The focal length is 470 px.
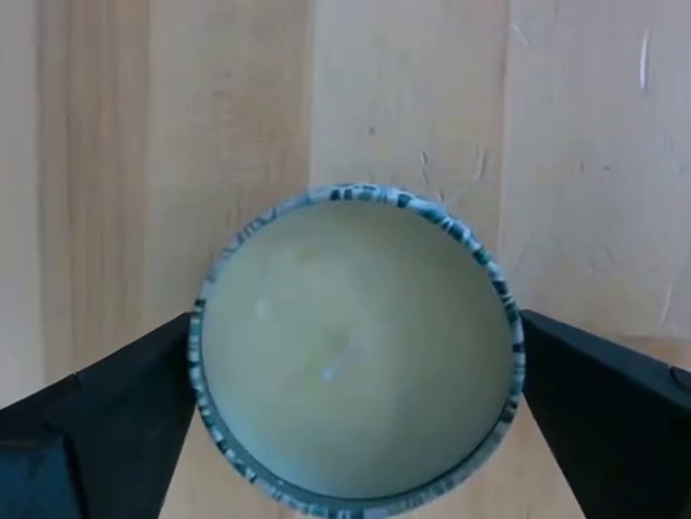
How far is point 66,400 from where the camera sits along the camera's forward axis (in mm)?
64

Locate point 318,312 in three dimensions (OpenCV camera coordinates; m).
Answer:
(-0.005, 0.010, 0.094)

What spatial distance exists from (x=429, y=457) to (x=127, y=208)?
0.298 feet

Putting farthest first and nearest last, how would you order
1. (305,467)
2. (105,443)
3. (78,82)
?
(78,82) → (305,467) → (105,443)

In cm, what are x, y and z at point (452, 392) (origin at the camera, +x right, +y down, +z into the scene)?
(2.1, 2.6, 9.3)

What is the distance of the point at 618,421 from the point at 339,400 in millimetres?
49

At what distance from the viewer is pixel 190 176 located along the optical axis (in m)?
0.113

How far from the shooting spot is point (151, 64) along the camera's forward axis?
0.113 m

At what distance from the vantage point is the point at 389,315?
0.308 ft

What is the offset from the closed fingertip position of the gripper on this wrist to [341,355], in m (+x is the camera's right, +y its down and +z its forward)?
(-0.006, 0.001, -0.014)

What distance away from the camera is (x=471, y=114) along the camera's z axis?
0.106 metres

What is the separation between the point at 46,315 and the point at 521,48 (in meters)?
0.133

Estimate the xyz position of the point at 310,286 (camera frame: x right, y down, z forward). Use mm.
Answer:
(-7, 5, 93)

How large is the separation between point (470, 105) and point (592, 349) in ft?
0.187

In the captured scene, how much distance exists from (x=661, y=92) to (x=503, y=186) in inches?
1.49

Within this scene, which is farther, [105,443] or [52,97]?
[52,97]

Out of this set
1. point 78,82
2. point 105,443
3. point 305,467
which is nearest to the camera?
point 105,443

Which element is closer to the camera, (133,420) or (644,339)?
(133,420)

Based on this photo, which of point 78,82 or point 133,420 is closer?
point 133,420

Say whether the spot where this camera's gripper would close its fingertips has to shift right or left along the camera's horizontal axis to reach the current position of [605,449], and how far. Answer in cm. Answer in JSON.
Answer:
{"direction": "right", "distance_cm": 3.8}

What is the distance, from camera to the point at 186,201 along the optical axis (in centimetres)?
11.3

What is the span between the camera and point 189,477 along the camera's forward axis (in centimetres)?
11.6

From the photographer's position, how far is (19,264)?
4.67 inches

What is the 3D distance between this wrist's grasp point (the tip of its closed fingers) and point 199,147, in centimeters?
6.1

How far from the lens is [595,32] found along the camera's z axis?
0.103 meters

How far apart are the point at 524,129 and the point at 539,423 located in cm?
6.3

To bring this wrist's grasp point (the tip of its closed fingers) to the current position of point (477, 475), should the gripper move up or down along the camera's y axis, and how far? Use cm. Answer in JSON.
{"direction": "down", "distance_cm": 3.2}
